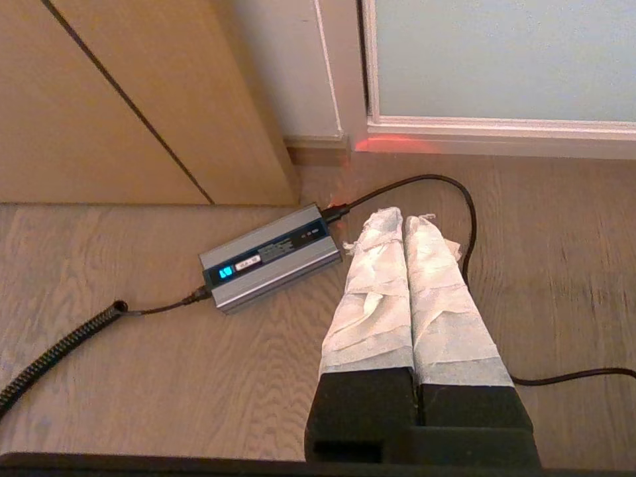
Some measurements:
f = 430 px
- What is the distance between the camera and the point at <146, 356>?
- 78.0 cm
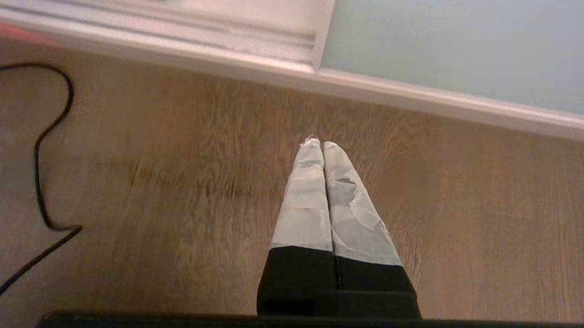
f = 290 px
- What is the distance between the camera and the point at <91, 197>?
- 65.6 cm
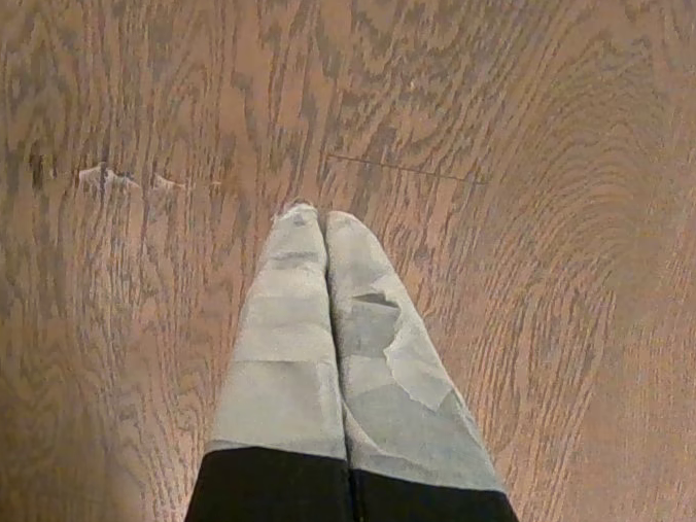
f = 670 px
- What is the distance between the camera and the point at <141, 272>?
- 54.4 cm
